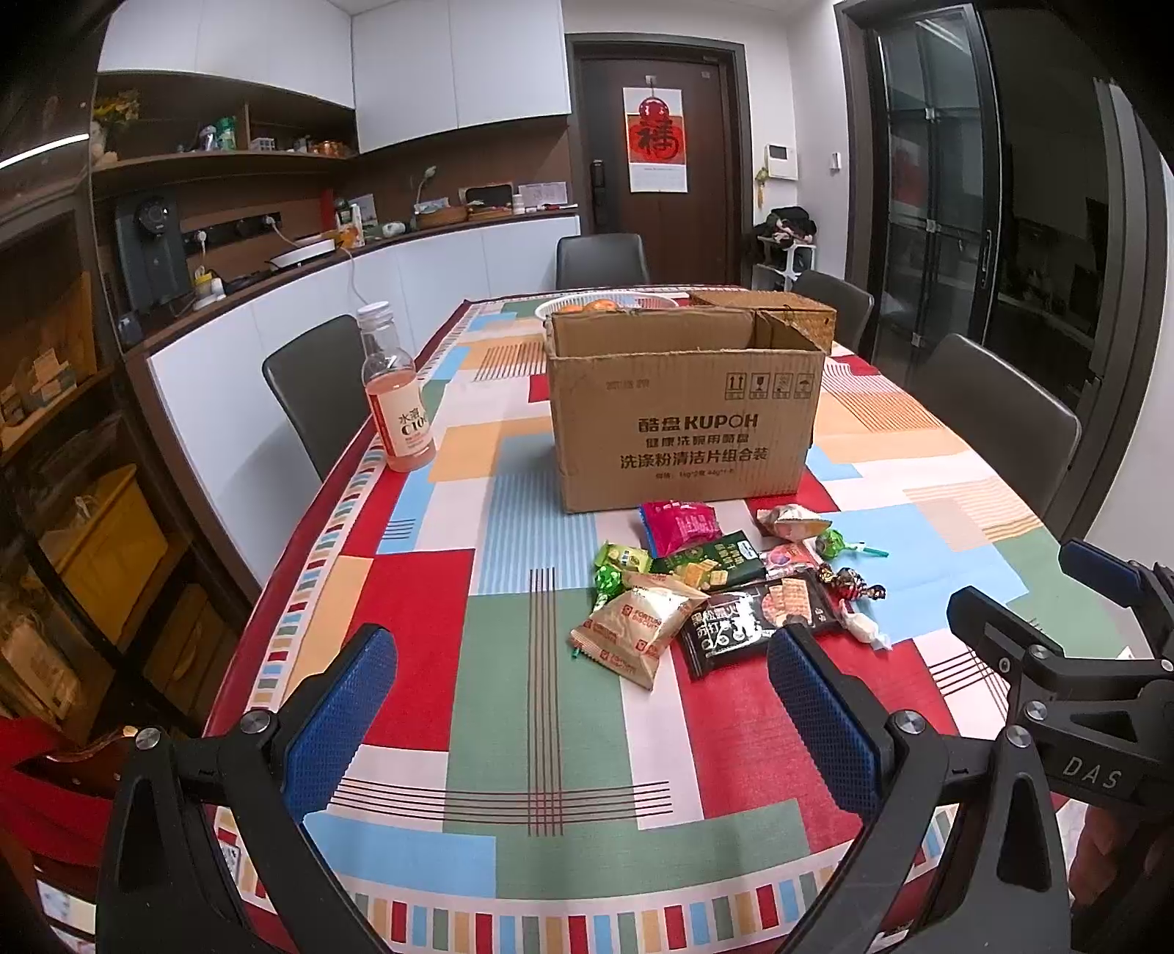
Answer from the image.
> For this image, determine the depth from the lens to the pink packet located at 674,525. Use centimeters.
Maybe 36.3 centimeters.
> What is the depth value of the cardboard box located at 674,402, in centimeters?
The camera is 34.9 centimeters from the cardboard box located at 674,402.
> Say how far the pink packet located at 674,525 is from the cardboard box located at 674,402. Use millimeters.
Roughly 99 millimeters in a straight line.
